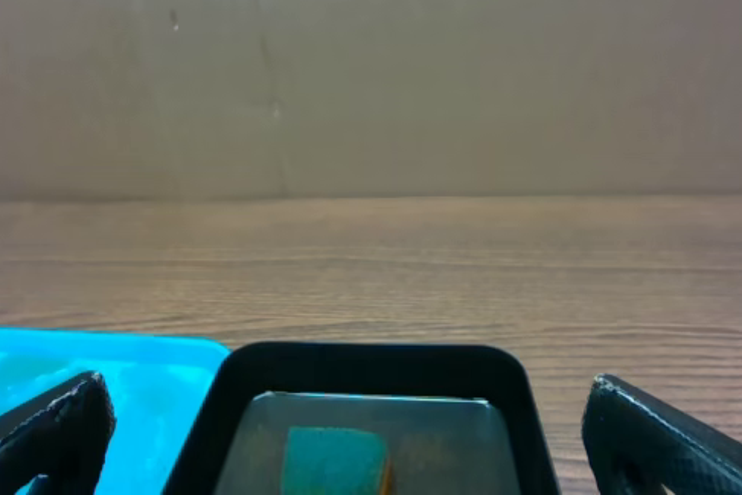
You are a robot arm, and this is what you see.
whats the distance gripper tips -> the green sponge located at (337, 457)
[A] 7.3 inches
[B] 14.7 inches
A
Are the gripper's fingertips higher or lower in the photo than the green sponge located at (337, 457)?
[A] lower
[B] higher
B
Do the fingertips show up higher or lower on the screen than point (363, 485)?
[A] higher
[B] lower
A
